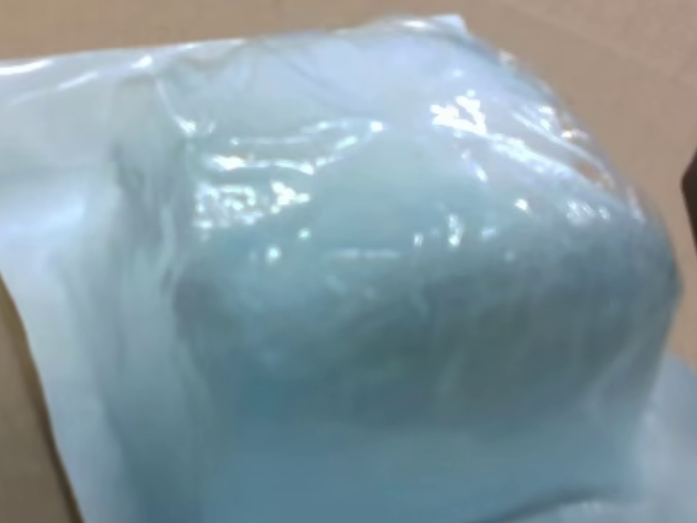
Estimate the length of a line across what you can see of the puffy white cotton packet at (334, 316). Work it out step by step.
Real span ≈ 6.3 cm
Endpoints: (44, 389), (663, 234)
Apparent span = sqrt((663 - 44)^2 + (389 - 234)^2) = 638 px
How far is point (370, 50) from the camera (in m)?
0.117
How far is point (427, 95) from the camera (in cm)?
11.0
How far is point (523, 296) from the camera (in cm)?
9.4
